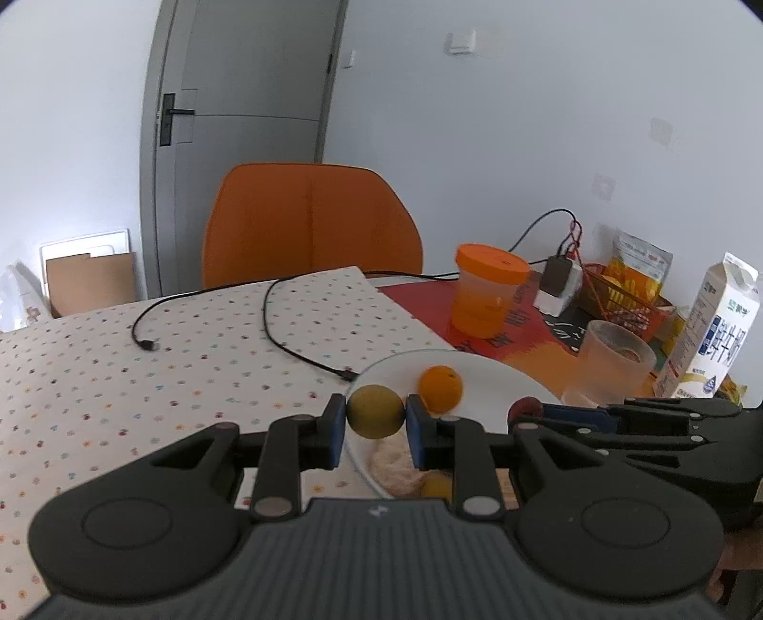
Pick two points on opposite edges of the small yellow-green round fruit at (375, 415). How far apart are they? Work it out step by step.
Actual size ~ 2.3 cm
Edges: (375, 384), (375, 439)
Size in the image = 439 - 384 = 55 px
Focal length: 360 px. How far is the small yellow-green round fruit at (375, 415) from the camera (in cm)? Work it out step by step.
Depth = focal length * actual size / size in the image = 360 * 2.3 / 55 = 15.1 cm
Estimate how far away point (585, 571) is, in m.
0.04
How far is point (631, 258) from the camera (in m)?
0.57
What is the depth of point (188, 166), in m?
1.24
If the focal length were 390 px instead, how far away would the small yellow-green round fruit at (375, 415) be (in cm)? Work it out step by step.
Depth = focal length * actual size / size in the image = 390 * 2.3 / 55 = 16.3 cm
